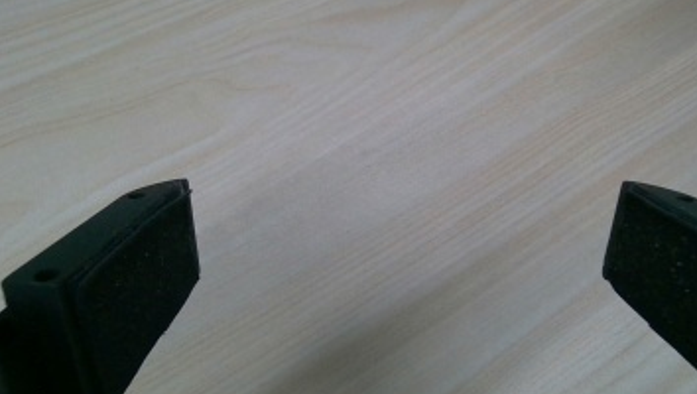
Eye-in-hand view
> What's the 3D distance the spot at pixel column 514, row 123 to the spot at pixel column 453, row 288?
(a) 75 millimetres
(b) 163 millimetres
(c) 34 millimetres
(a) 75 millimetres
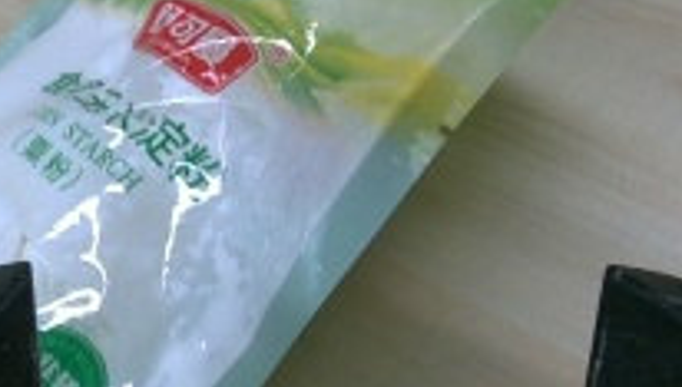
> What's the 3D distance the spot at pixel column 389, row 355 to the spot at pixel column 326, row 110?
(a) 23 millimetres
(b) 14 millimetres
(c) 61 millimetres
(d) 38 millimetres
(c) 61 millimetres
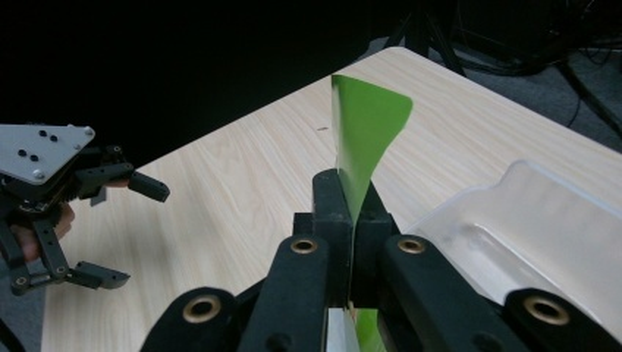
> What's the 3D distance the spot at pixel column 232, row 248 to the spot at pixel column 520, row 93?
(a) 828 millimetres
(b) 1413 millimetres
(b) 1413 millimetres
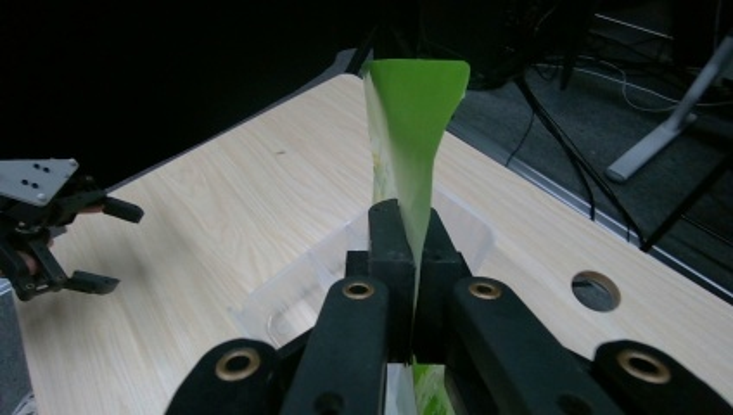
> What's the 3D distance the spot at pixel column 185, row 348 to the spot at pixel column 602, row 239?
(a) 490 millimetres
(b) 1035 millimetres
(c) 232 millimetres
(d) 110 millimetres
(a) 490 millimetres
